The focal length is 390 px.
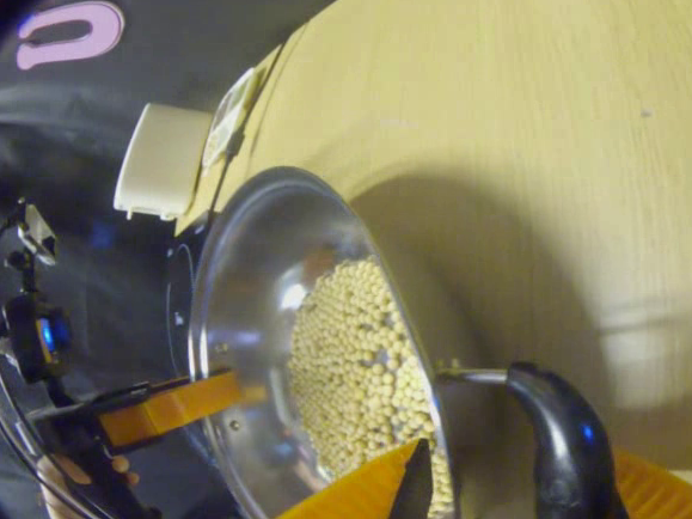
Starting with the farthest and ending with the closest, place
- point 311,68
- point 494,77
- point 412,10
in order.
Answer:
point 311,68, point 412,10, point 494,77

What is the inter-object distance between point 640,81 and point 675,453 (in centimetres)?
18.2

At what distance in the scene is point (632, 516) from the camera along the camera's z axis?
0.171 feet

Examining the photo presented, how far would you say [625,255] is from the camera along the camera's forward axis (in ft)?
0.378

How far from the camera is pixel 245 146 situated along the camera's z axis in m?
0.495

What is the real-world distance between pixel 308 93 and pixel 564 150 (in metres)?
0.303

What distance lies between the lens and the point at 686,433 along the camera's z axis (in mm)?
83

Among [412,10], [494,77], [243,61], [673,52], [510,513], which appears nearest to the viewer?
[673,52]

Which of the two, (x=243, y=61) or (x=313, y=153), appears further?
(x=243, y=61)

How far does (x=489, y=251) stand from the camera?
0.551 ft

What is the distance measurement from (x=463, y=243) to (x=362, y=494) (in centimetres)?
13.6

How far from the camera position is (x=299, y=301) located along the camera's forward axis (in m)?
0.287

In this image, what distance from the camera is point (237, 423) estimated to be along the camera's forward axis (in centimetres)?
28.7

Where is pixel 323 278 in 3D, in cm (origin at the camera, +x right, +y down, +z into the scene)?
(-1.6, 1.4, 26.6)

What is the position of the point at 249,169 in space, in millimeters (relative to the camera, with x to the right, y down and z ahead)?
(-129, -125, 461)

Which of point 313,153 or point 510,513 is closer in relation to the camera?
point 510,513

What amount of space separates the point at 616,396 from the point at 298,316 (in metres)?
0.226

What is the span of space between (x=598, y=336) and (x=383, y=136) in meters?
0.197

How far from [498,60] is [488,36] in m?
0.031

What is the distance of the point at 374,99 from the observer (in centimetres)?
26.9

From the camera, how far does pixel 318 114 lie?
33.8 cm

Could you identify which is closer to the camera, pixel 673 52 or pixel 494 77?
pixel 673 52

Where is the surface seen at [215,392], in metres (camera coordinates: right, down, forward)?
(-0.113, 0.112, 0.279)
